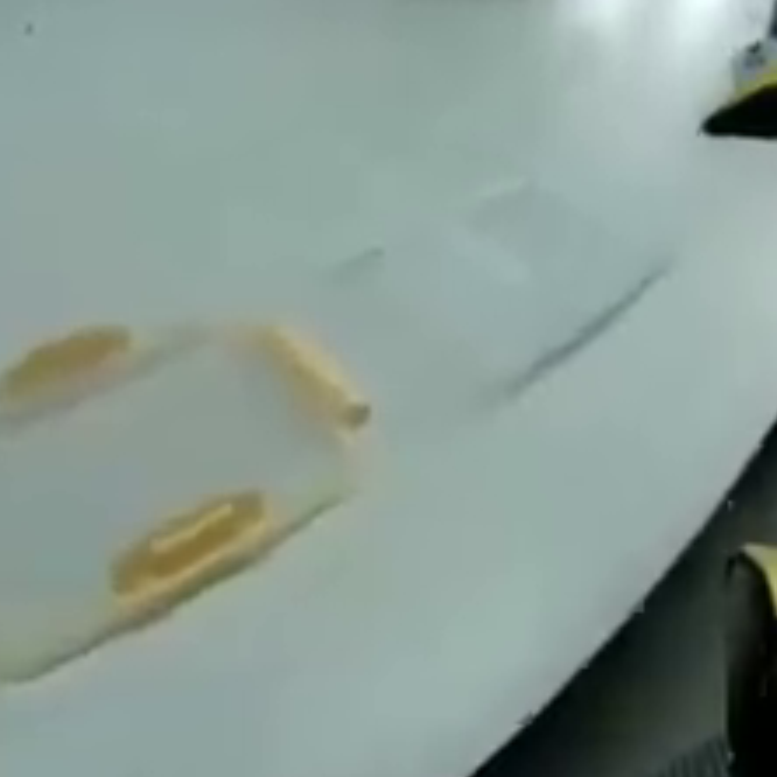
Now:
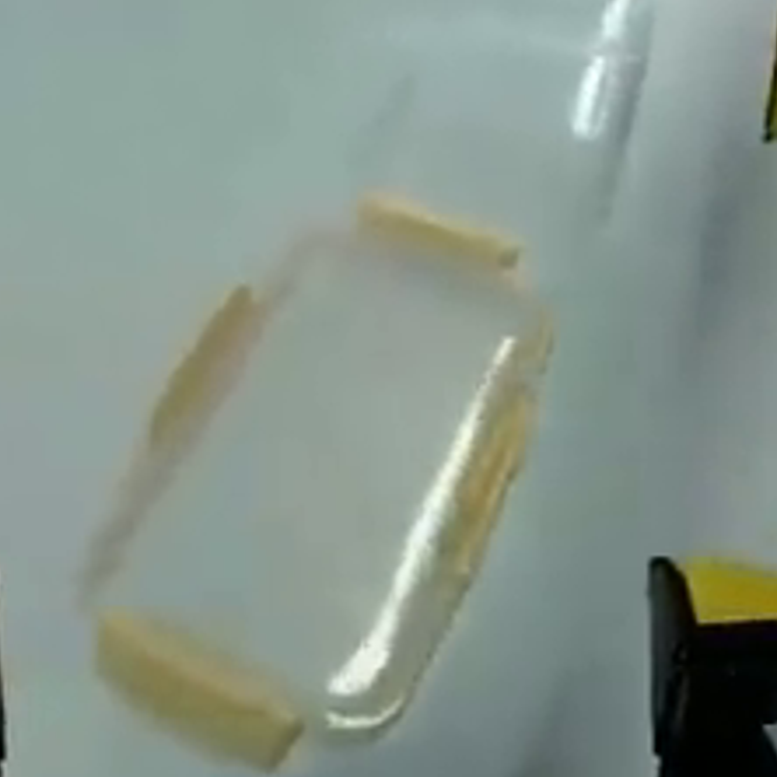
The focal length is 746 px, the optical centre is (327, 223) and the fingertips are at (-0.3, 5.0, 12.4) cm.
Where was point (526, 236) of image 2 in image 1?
[381, 405]
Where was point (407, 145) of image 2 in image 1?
[344, 298]
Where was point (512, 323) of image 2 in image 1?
[319, 465]
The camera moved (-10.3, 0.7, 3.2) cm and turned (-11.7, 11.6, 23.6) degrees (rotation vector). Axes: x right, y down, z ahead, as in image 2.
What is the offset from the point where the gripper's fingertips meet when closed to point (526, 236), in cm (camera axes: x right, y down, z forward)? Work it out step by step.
Match in image 1: (381, 405)
Lens distortion: small
Corrected for the turn = (381, 405) rotated by (11.7, -11.6, -23.6) degrees = (270, 248)
Parallax in x = 270 − 526 = -256 px
Pixels from centre = 270 − 327 = -57 px
Depth = (focal length × move right − pixels from centre × move ahead) ÷ parallax = (746 × (-10.3) − (-57) × 3.2) ÷ (-256) = (-7683.8 − (-182.4)) ÷ (-256) = -7501.4 ÷ (-256) = 29.3 cm
Right of the camera ≈ 8.0 cm
Down from the camera ≈ 0.5 cm
From the fingertips = (right, down, depth) − fingertips = (8.0, 0.5, 29.3) − (-0.3, 5.0, 12.4) = (8.3, -4.5, 16.9) cm
Would the fingertips close on that exact spot? no
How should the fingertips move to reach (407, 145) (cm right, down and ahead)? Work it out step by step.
Match in image 1: (344, 298)
Lens distortion: small
Corrected for the turn = (344, 298) rotated by (11.7, -11.6, -23.6) degrees = (193, 167)
Parallax in x = 193 − 407 = -214 px
Pixels from centre = 193 − 327 = -134 px
Depth = (focal length × move right − pixels from centre × move ahead) ÷ parallax = (746 × (-10.3) − (-134) × 3.2) ÷ (-214) = (-7683.8 − (-428.8)) ÷ (-214) = -7255 ÷ (-214) = 33.9 cm
Right of the camera = (x − centre x) × depth ÷ focal length = (407 − 327) × 33.9 ÷ 746 = 3.6 cm
Down from the camera = (y − centre y) × depth ÷ focal length = (145 − 223) × 33.9 ÷ 746 = -3.5 cm
From the fingertips = (right, down, depth) − fingertips = (3.6, -3.5, 33.9) − (-0.3, 5.0, 12.4) = (3.9, -8.5, 21.5) cm
Would the fingertips close on that exact spot? no
